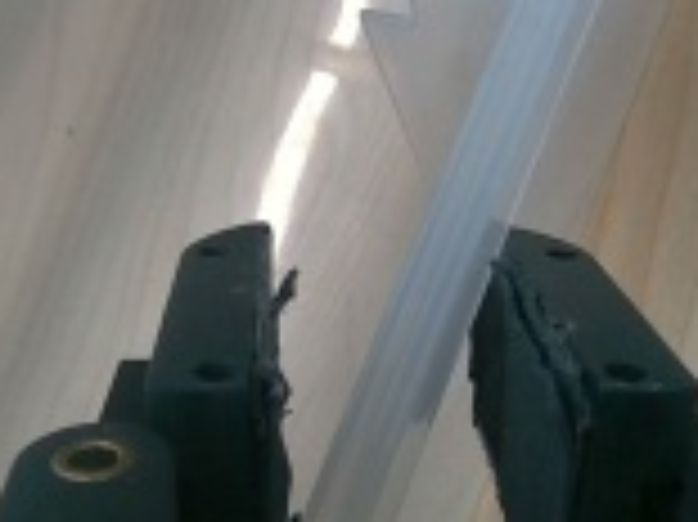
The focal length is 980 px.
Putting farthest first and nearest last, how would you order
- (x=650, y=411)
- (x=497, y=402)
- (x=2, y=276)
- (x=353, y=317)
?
(x=2, y=276) → (x=353, y=317) → (x=497, y=402) → (x=650, y=411)

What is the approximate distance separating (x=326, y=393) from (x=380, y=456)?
10.0 cm

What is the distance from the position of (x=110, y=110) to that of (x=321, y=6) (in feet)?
0.175

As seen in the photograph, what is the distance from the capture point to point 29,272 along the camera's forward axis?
214mm

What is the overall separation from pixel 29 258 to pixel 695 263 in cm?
13.9

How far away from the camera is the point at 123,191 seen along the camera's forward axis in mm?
216

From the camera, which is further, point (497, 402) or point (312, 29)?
point (312, 29)

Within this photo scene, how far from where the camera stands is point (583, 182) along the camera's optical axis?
19.3 centimetres

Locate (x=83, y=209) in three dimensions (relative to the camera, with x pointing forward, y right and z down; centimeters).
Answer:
(21.7, -5.9, -1.1)

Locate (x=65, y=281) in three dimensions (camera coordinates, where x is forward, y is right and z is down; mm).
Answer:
(211, -62, 5)

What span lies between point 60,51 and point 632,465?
191mm

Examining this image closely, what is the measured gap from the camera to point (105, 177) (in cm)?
21.8

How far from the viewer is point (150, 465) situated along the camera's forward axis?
0.244 feet

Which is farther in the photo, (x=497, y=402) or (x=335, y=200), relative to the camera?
(x=335, y=200)

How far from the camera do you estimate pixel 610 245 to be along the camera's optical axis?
0.188 m

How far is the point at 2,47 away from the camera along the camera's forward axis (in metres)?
0.238

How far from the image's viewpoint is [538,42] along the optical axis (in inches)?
3.99

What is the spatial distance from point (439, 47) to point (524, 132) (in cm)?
12.5

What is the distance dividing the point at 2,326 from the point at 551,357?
15.7cm

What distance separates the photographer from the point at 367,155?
0.675ft

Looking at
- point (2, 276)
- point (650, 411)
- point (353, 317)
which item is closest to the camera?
point (650, 411)

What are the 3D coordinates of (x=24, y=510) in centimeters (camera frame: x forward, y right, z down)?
(6.9, -2.3, 1.8)

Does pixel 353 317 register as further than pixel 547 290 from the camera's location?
Yes
